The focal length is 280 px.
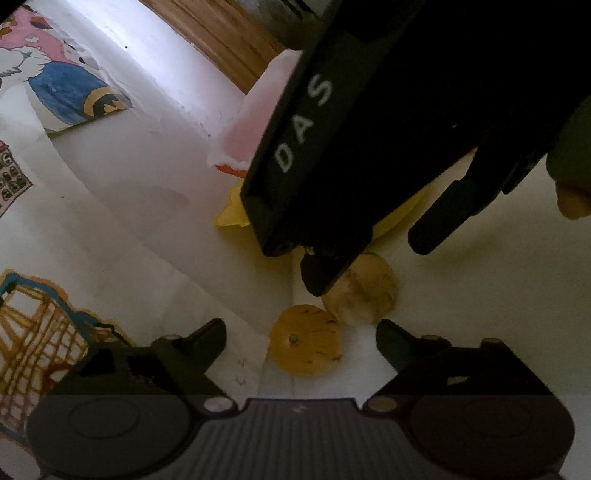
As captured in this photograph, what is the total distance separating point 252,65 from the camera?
0.906 ft

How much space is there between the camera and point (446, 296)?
0.479 feet

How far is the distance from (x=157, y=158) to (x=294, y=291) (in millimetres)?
172

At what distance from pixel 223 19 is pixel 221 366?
1.126 feet

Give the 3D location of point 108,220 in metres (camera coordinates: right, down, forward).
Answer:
(-0.110, -0.013, 0.139)

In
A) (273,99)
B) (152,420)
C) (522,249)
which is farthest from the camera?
(273,99)

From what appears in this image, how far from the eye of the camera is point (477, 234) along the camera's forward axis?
0.509 feet

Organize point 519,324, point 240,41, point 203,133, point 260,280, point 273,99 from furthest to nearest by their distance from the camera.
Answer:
1. point 203,133
2. point 240,41
3. point 260,280
4. point 273,99
5. point 519,324

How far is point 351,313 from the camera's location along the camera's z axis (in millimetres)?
159

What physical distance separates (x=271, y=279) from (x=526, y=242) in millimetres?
202

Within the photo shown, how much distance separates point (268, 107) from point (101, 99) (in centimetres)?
15.4

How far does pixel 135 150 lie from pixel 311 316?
0.187 m

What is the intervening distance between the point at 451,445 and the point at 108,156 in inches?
9.12

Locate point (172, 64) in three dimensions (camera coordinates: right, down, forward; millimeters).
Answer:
(-153, -221, 276)

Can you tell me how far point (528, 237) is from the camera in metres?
0.124

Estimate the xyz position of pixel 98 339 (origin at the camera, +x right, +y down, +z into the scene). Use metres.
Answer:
(-0.086, 0.042, 0.094)

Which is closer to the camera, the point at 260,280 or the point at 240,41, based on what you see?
the point at 260,280

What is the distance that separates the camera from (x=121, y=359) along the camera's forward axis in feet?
0.249

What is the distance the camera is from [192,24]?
0.787 feet

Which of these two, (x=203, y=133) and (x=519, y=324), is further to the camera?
(x=203, y=133)

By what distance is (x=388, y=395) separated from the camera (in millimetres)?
59

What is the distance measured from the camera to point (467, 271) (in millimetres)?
146

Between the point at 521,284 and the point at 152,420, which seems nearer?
the point at 152,420
